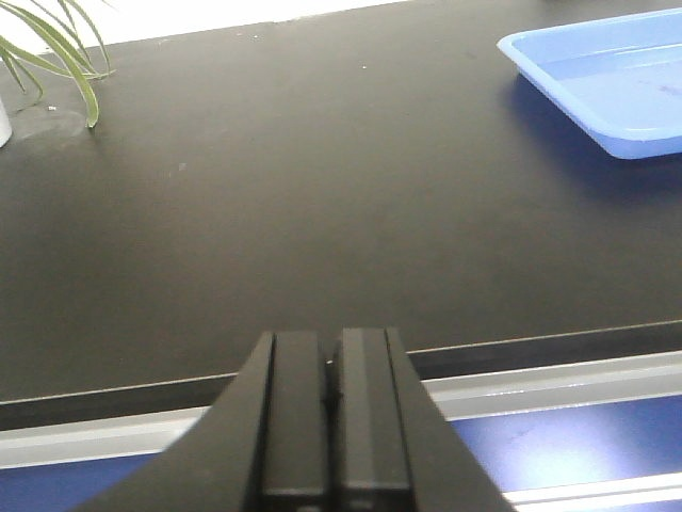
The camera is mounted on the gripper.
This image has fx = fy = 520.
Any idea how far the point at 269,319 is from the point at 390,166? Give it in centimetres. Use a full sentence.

In the real scene, the point at 269,319 and the point at 390,166 are separated by 17.8cm, point to point.

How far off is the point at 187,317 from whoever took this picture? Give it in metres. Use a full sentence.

In this image, the depth of the point at 187,317 is roughly 0.320m.

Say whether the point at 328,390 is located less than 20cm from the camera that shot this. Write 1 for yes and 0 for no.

1

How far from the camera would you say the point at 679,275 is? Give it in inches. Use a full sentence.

Relative to the camera, the point at 679,275 sits at a depth of 11.3in.

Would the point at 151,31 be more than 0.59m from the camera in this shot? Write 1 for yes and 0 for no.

1

